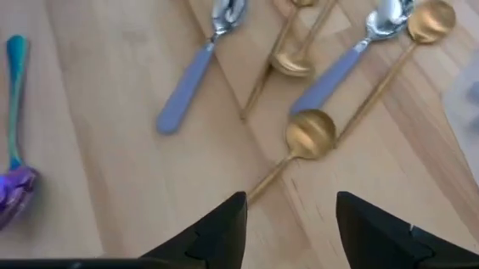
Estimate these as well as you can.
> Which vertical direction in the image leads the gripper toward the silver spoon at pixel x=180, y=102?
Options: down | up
up
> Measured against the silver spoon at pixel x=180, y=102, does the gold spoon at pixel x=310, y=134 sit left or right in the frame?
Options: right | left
right
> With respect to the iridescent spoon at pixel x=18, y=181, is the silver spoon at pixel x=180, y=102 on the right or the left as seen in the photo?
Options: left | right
right
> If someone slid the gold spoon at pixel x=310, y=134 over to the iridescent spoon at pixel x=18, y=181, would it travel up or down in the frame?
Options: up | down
down
